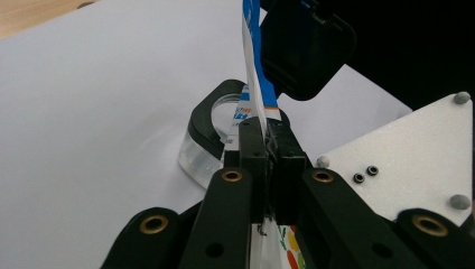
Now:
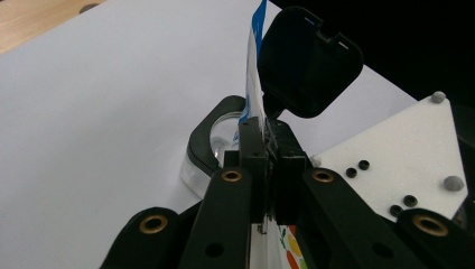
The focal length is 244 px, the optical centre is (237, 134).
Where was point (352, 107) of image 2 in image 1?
[342, 105]
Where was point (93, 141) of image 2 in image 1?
[89, 127]
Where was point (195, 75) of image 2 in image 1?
[192, 70]
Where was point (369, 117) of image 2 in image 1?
[358, 114]
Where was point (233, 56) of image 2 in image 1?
[228, 54]
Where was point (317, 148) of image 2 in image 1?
[311, 141]
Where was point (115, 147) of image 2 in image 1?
[112, 133]
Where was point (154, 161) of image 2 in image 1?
[151, 148]
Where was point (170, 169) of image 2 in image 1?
[168, 156]
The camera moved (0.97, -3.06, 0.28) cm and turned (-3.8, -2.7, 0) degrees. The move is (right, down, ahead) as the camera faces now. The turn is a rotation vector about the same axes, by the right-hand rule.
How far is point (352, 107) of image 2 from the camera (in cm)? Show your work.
In image 1: (342, 105)
Lens distortion: small
Corrected for the turn = (342, 105) rotated by (3.8, 2.7, 0) degrees = (357, 88)
Disparity in y = 88 - 107 = -19 px
Pixels from centre = 88 - 134 = -46 px
Depth = (focal length * move down - pixels from centre * move ahead) / disparity = (244 * (-3.06) - (-46) * 0.28) / (-19) = (-746.64 - (-12.88)) / (-19) = -733.76 / (-19) = 38.6 cm
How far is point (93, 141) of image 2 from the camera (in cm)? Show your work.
In image 1: (89, 127)
Lens distortion: small
Corrected for the turn = (89, 127) rotated by (3.8, 2.7, 0) degrees = (104, 111)
Disparity in y = 111 - 141 = -30 px
Pixels from centre = 111 - 134 = -23 px
Depth = (focal length * move down - pixels from centre * move ahead) / disparity = (244 * (-3.06) - (-23) * 0.28) / (-30) = (-746.64 - (-6.44)) / (-30) = -740.2 / (-30) = 24.7 cm
